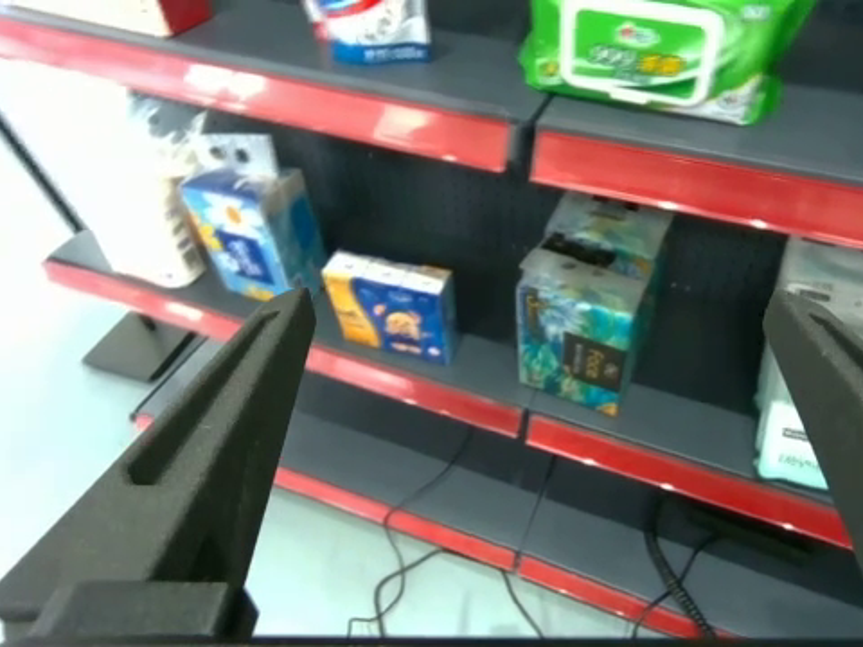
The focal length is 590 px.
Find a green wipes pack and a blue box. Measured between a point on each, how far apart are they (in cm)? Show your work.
Green wipes pack: at (662, 54), depth ≈ 42.4 cm
Blue box: at (254, 216), depth ≈ 72.9 cm
Gap in the image plane ≈ 42.9 cm
Depth gap = 72.9 - 42.4 = 30.5 cm
Distance = √(gap in the image plane² + depth gap²) = √(42.9² + 30.5²) = 52.6 cm
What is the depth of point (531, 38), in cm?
47.8
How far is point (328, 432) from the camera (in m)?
1.084
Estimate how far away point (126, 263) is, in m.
0.884
